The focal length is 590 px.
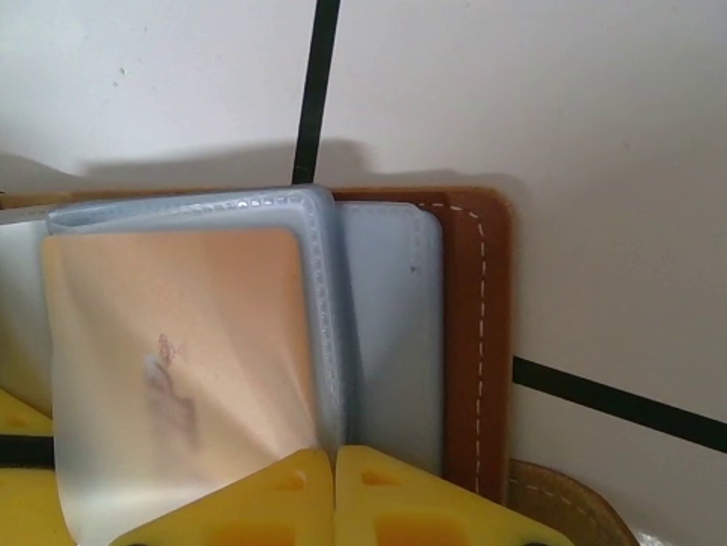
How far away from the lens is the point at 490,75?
0.266 ft

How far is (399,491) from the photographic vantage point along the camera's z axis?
2.99 inches

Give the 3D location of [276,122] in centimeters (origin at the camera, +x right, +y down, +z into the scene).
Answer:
(-1.4, -2.4, 9.5)

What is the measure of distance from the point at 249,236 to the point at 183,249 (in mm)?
13

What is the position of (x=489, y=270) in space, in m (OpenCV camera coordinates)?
(0.018, 0.000, 0.085)

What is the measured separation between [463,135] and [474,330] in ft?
0.09

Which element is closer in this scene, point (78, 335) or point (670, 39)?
point (670, 39)

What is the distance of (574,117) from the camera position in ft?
0.26

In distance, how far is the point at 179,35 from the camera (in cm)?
9.9

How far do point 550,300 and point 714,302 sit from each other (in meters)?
0.02

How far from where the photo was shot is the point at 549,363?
86 mm

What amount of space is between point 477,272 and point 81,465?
0.08 metres

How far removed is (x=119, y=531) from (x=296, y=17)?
0.10 m

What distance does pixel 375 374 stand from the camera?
90 mm

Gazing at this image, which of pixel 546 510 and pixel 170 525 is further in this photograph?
pixel 546 510

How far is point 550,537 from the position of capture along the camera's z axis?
0.07m

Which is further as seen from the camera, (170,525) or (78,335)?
(78,335)

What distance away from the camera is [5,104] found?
0.12 m

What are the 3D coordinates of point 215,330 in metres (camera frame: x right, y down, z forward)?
(-0.024, 0.009, 0.094)

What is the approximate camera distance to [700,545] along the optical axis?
84 mm

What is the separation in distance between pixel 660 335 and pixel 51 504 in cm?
10.2
